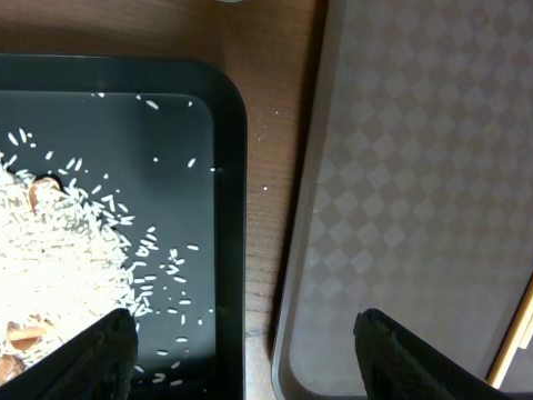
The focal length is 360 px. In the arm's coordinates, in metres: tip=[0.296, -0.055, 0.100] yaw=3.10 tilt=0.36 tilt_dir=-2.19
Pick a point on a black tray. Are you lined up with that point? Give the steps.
Black tray: at (36, 92)
Spot straight below the gripper: (204, 232)
Gap right in the image ≈ -0.080 m
Gap up in the image ≈ 0.071 m
Image right, in the arm's axes = (cos(yaw), sin(yaw)) = (cos(3.10), sin(3.10)) = (-0.999, 0.042)
Image up, in the arm's axes = (-sin(yaw), cos(yaw)) = (-0.042, -0.999)
Move = gap right * image right + gap up * image up = -0.080 * (-0.999, 0.042) + 0.071 * (-0.042, -0.999) = (0.077, -0.074) m
New position = tip + move = (0.296, -0.055) + (0.077, -0.074) = (0.373, -0.129) m
Distance to move = sqrt(0.077^2 + (-0.074)^2) = 0.107 m
Lined up (within 0.02 m)? 0.107 >= 0.02, so no
